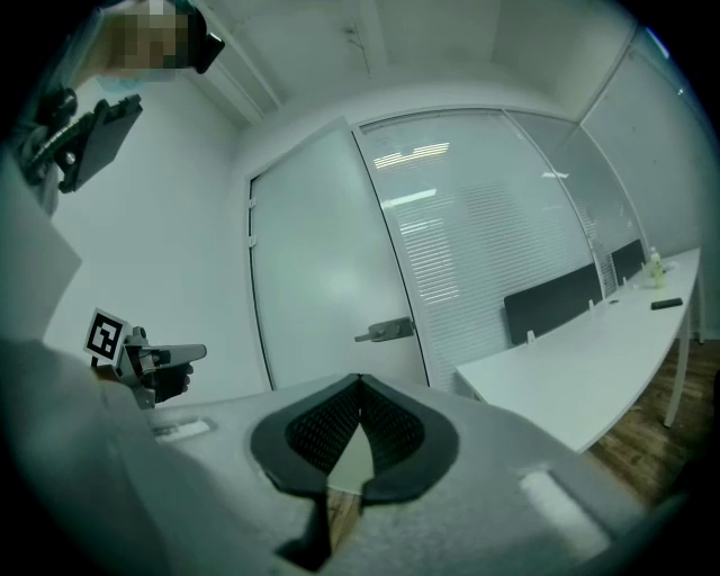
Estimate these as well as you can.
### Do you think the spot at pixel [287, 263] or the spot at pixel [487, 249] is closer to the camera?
the spot at pixel [487, 249]

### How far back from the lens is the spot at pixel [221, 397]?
approximately 70.2 cm

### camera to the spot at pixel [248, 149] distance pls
approximately 115.7 cm

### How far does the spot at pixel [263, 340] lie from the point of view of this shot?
approximately 91.1 cm

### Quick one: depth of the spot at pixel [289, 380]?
approximately 85.1 cm

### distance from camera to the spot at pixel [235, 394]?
approximately 79.3 cm

